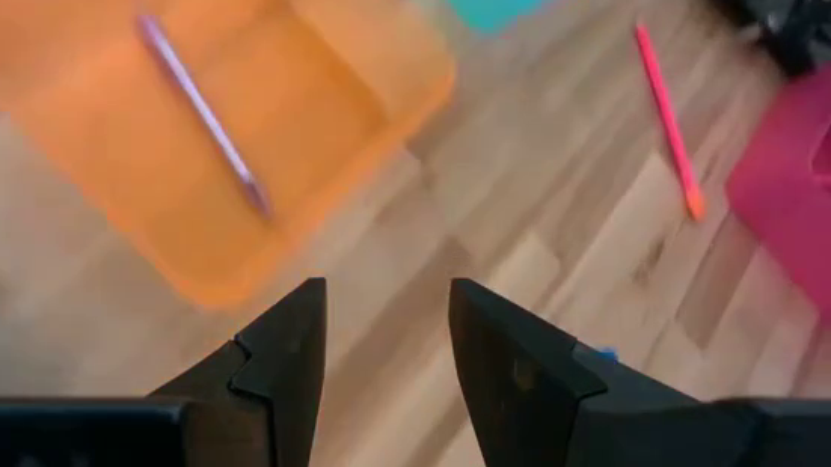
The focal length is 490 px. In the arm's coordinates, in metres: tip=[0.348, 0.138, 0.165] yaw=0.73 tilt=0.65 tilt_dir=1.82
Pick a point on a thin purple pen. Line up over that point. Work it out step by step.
Thin purple pen: at (156, 38)
Where the gripper would land: (266, 318)
Offset right in the picture ≈ -0.070 m
Offset up in the picture ≈ 0.160 m
Picture right, in the arm's axes = (cos(yaw), sin(yaw)) = (cos(0.73), sin(0.73)) = (0.745, 0.667)
Picture up, in the arm's axes = (-sin(yaw), cos(yaw)) = (-0.667, 0.745)
Move = offset right × picture right + offset up × picture up = -0.070 × (0.745, 0.667) + 0.160 × (-0.667, 0.745) = (-0.159, 0.073) m
Goal = tip + move = (0.348, 0.138) + (-0.159, 0.073) = (0.189, 0.211) m
Length of the move = √((-0.159)² + 0.073²) = 0.175 m
Lined up before the move (within 0.02 m)? 0.175 ≥ 0.02, so no
